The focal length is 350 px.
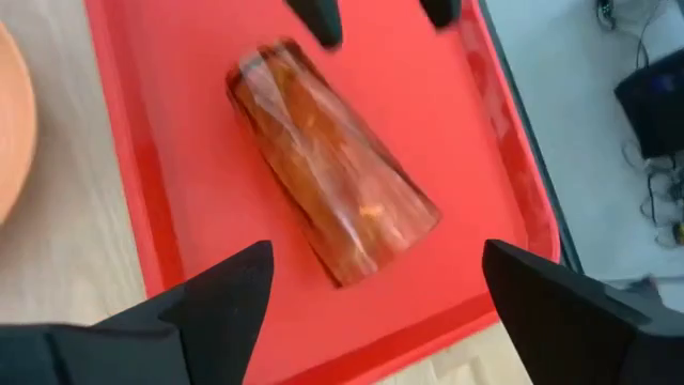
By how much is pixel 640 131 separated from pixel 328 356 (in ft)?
7.965

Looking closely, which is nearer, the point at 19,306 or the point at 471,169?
the point at 19,306

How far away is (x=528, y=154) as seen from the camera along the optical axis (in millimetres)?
345

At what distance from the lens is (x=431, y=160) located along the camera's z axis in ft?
1.052

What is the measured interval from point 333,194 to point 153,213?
0.386 ft

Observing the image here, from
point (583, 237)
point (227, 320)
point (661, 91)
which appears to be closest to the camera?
point (227, 320)

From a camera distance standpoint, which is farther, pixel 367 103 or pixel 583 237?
pixel 583 237

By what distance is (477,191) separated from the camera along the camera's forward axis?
1.094 feet

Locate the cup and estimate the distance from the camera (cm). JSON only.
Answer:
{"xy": [332, 160], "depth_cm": 19.7}

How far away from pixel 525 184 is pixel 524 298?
299mm

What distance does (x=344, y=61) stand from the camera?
0.309m

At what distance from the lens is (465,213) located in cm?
32.3

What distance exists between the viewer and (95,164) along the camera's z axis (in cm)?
22.5

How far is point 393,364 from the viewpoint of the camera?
0.800 ft

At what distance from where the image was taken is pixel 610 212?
173.3 cm

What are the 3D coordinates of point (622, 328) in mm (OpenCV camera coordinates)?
(48, 23, 58)

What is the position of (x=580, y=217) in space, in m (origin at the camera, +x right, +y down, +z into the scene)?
(1.145, 0.117, 1.649)

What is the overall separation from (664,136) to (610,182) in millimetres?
418
